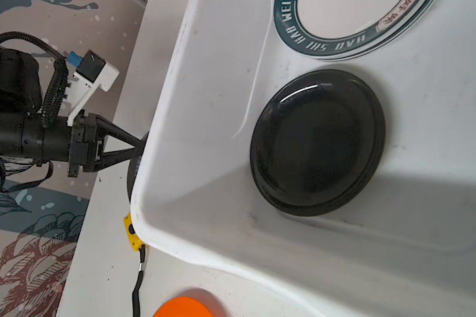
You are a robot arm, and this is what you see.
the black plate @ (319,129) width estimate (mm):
148
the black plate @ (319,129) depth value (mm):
380
